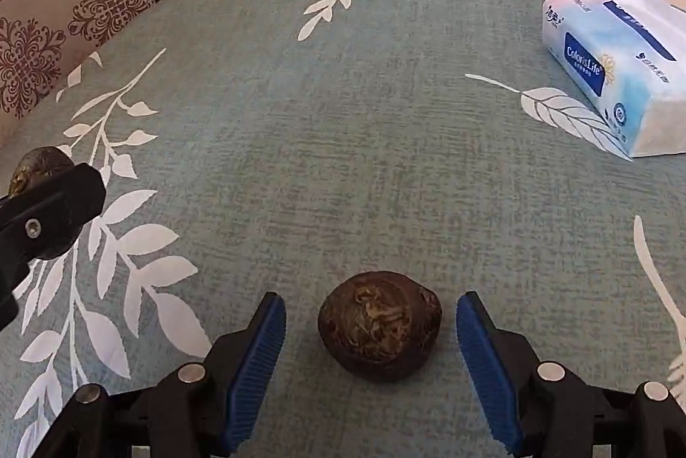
**Looking at the picture, what's the actual width of the round brown fruit at pixel x=379, y=319?**
Probably around 0.039 metres.

**Which object, the tissue pack at pixel x=615, y=56 or the round brown fruit at pixel x=379, y=319, has more distance to the camera?**
It's the tissue pack.

